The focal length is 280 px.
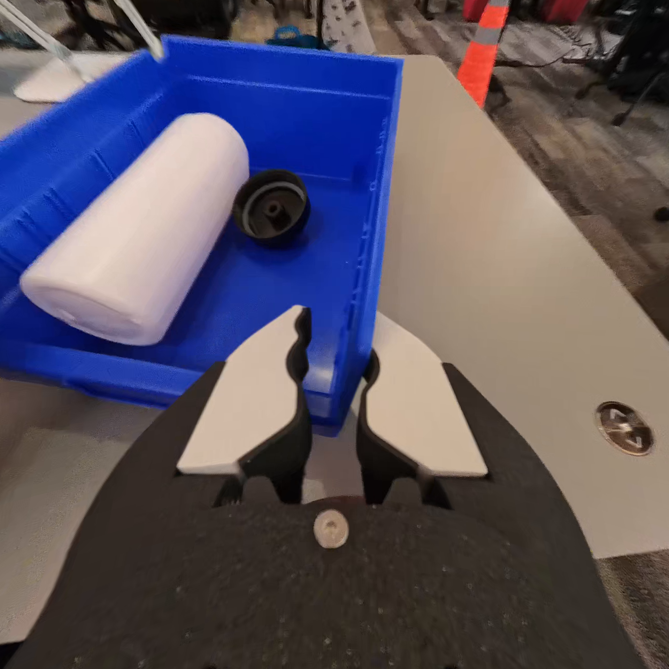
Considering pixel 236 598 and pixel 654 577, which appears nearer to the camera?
pixel 236 598

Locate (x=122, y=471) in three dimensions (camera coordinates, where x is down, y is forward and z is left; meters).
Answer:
(0.030, 0.061, 0.046)

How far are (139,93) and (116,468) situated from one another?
12.19 inches

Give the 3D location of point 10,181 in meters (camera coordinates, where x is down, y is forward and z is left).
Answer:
(-0.090, 0.166, 0.191)

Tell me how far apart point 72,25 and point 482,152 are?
3429 mm

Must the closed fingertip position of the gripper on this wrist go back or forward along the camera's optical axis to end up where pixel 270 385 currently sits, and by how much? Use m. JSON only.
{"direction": "back", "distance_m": 0.060}

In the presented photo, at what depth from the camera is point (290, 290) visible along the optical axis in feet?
0.767

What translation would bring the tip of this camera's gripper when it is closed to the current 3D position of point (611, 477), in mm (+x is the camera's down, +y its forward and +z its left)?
(97, 28, -169)

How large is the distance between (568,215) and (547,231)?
1497mm

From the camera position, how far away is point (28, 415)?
0.580 feet

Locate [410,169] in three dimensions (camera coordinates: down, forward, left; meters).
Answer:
(-0.198, 0.336, -0.091)

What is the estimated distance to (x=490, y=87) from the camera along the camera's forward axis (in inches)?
82.37

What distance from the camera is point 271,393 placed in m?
0.081

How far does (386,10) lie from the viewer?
310.3 cm

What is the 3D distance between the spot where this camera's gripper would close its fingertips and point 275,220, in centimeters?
14.2

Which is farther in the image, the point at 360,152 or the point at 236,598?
the point at 360,152

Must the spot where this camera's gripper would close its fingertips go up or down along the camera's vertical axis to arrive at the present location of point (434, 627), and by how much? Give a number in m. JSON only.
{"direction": "down", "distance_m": 0.051}

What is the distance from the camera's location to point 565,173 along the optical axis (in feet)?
5.084

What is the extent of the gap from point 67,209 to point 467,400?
27.0 centimetres

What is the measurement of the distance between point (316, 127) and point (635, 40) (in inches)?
135.16

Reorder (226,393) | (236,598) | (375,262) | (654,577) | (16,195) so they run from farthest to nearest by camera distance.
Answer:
1. (654,577)
2. (16,195)
3. (375,262)
4. (226,393)
5. (236,598)

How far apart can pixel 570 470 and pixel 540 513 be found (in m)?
0.163

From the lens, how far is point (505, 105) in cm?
197.9

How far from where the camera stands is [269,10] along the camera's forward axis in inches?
115.96

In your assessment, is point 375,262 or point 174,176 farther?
point 174,176

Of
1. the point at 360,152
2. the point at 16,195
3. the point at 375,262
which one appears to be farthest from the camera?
the point at 360,152

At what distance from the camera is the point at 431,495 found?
6.3 centimetres
